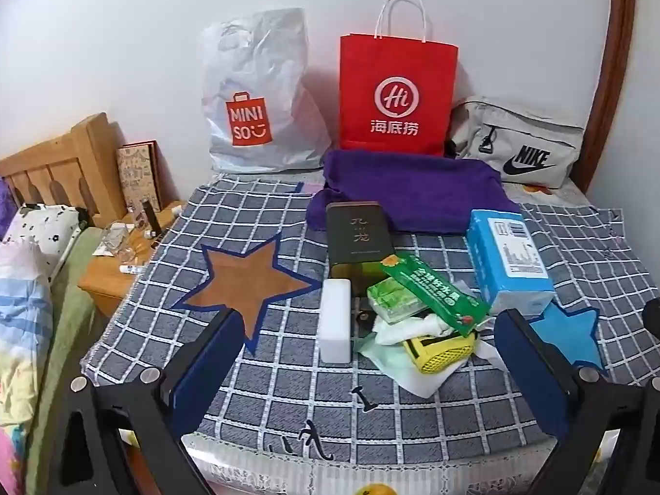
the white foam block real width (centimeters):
3.1
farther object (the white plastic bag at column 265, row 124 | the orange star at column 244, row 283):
white plastic bag
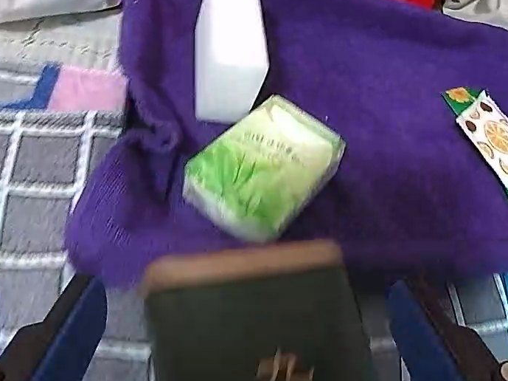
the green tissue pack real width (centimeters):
5.5
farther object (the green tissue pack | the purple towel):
purple towel
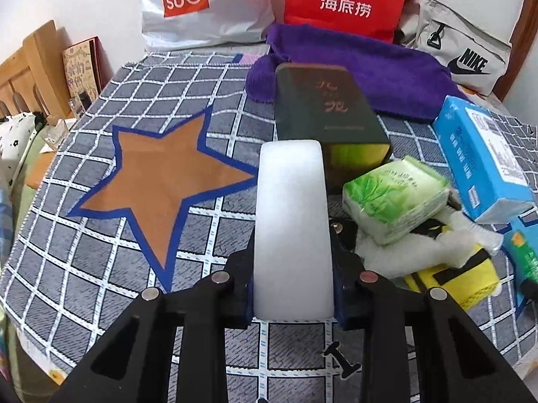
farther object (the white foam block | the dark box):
dark box
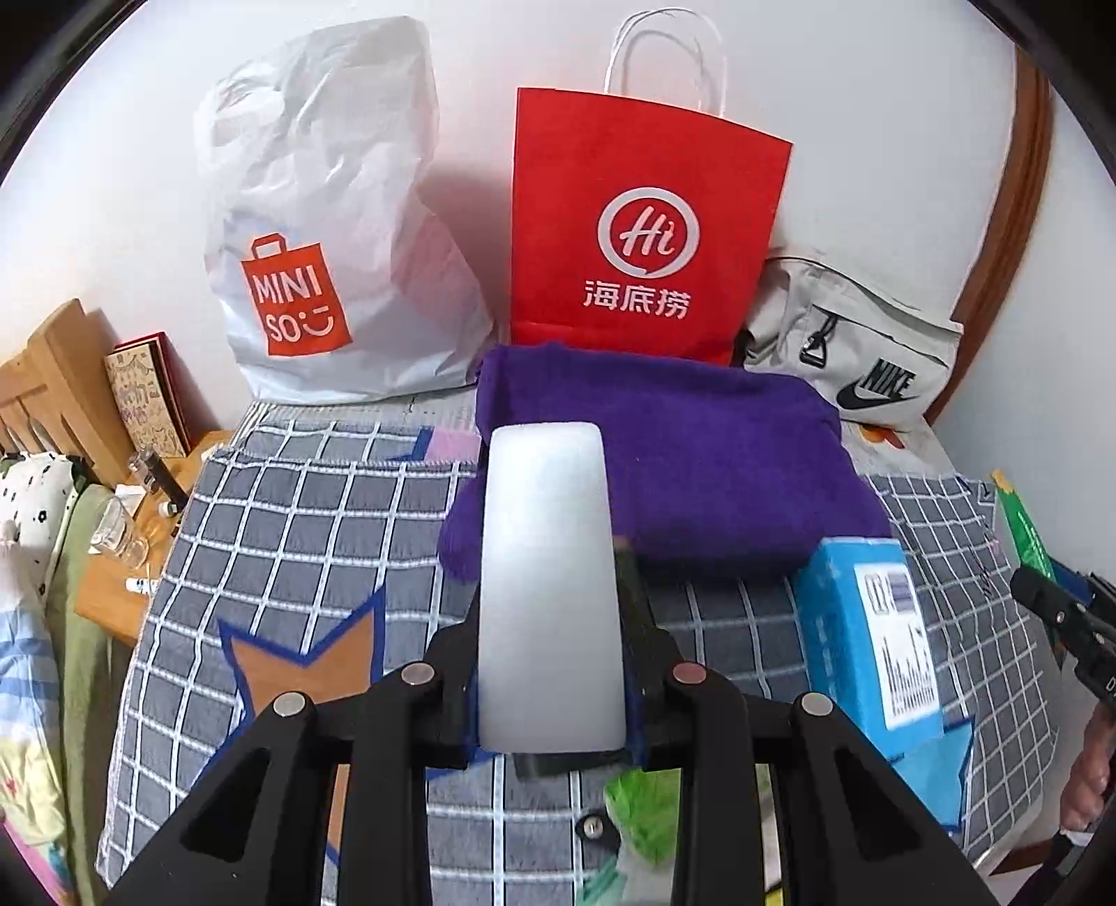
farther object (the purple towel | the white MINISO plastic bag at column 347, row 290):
purple towel
